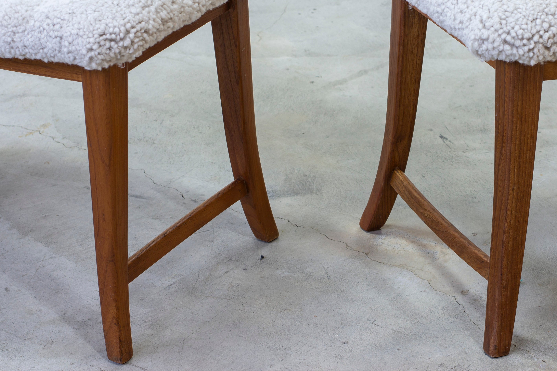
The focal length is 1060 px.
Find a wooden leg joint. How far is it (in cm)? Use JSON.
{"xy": [185, 228], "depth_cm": 138.8}
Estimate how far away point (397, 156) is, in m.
1.480
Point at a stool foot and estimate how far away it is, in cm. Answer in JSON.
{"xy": [511, 195], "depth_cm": 121.9}
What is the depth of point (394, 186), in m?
1.493
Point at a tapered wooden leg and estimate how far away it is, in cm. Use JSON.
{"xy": [110, 199], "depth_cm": 121.0}
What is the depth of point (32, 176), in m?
1.680
